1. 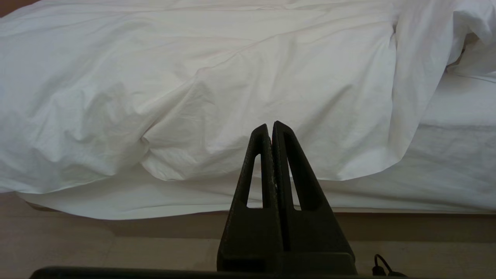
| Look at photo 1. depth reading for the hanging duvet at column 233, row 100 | 36 cm |
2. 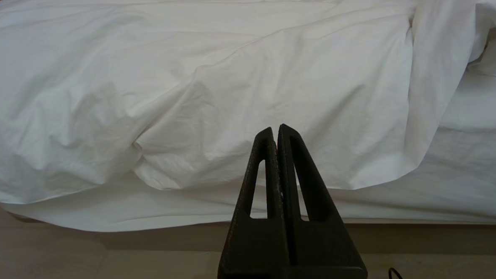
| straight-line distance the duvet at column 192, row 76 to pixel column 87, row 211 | 32 cm |
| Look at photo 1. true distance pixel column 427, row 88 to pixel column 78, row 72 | 50 cm |
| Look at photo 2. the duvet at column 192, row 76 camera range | 35 cm |
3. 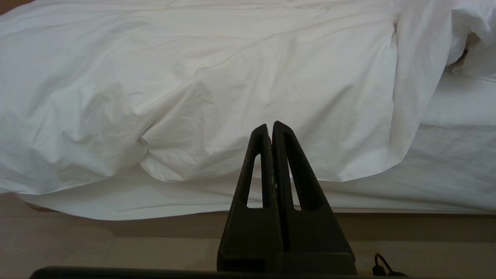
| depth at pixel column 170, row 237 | 79 cm |
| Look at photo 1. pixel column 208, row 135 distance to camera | 36 cm |
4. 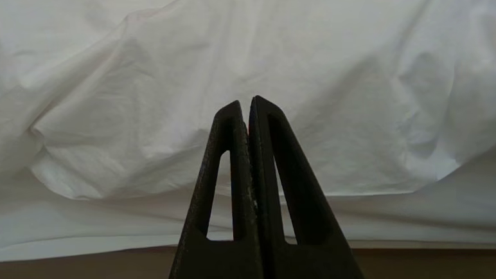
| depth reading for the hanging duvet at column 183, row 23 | 35 cm |
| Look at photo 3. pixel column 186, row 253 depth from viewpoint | 75 cm |
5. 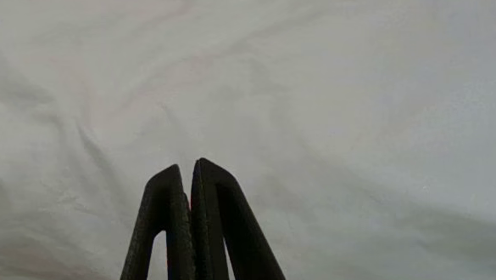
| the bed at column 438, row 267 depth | 38 cm |
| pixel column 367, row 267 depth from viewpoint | 37 cm |
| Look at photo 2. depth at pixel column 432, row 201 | 47 cm |
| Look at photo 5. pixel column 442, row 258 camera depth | 38 cm |
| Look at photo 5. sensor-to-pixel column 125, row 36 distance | 39 cm |
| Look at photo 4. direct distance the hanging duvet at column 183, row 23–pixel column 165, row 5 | 4 cm |
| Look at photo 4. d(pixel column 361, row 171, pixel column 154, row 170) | 18 cm |
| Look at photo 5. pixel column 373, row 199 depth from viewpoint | 37 cm |
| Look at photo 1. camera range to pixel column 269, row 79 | 35 cm |
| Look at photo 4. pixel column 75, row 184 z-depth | 38 cm |
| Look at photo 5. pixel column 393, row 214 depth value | 38 cm |
